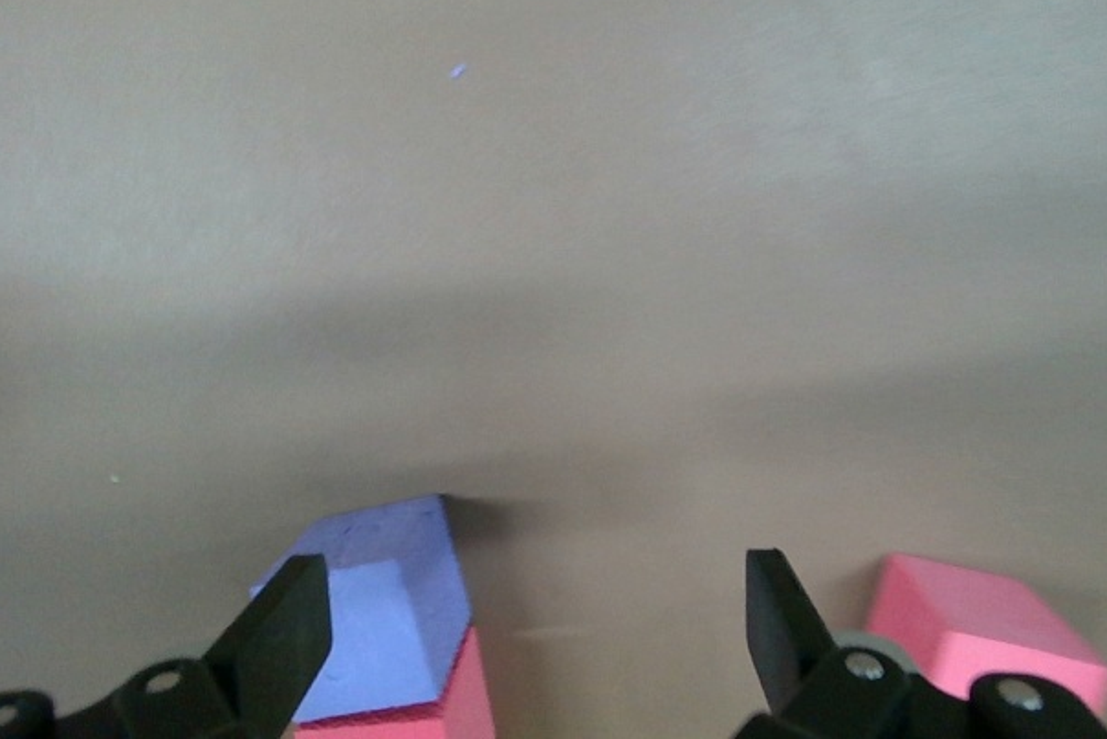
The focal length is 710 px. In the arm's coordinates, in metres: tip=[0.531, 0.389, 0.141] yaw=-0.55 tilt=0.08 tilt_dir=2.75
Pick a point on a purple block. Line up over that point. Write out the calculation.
Purple block: at (402, 615)
Spot straight below the gripper: (585, 396)
Gap right in the image ≈ -0.066 m
Gap up in the image ≈ -0.070 m
Image right, in the arm's axes = (cos(yaw), sin(yaw)) = (cos(-0.55), sin(-0.55)) = (0.853, -0.523)
Image up, in the arm's axes = (-sin(yaw), cos(yaw)) = (0.523, 0.853)
Move = gap right × image right + gap up × image up = -0.066 × (0.853, -0.523) + (-0.070) × (0.523, 0.853) = (-0.093, -0.025) m
New position = tip + move = (0.531, 0.389) + (-0.093, -0.025) = (0.438, 0.364) m
Distance to move = √((-0.093)² + (-0.025)²) = 0.096 m
Lined up already (within 0.02 m)? 0.096 ≥ 0.02, so no
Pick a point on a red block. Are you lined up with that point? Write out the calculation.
Red block: at (968, 624)
Spot straight below the gripper: (585, 396)
Gap right in the image ≈ 0.146 m
Gap up in the image ≈ -0.076 m
Image right, in the arm's axes = (cos(yaw), sin(yaw)) = (cos(-0.55), sin(-0.55)) = (0.853, -0.523)
Image up, in the arm's axes = (-sin(yaw), cos(yaw)) = (0.523, 0.853)
Move = gap right × image right + gap up × image up = 0.146 × (0.853, -0.523) + (-0.076) × (0.523, 0.853) = (0.085, -0.141) m
New position = tip + move = (0.531, 0.389) + (0.085, -0.141) = (0.616, 0.248) m
Distance to move = √(0.085² + (-0.141)²) = 0.165 m
Lined up (within 0.02 m)? 0.165 ≥ 0.02, so no
